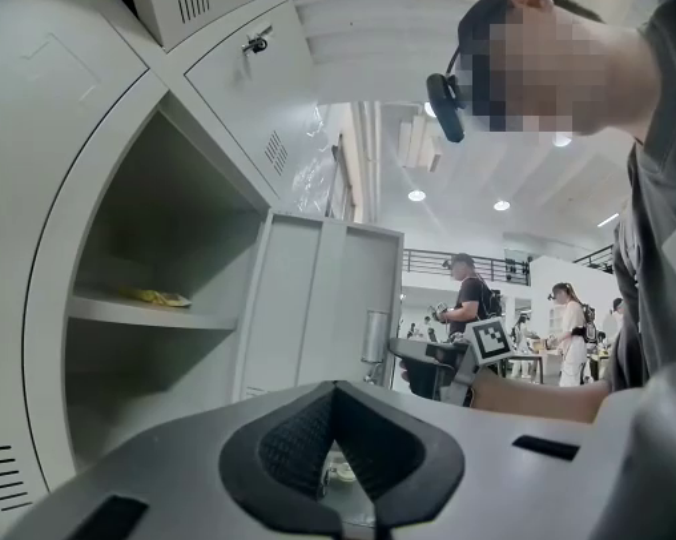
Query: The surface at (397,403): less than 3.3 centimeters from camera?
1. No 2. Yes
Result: 1
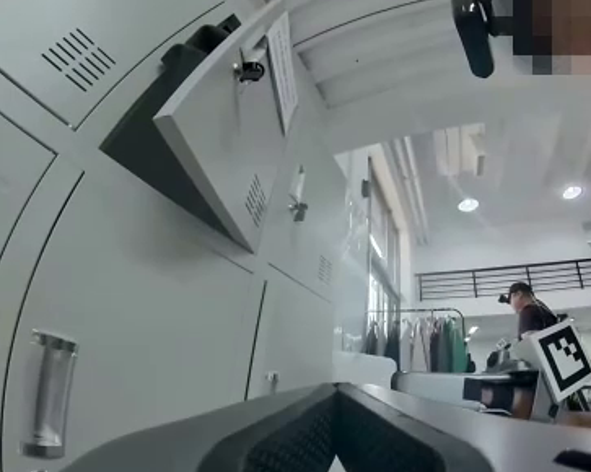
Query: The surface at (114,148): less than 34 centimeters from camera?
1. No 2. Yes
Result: 2
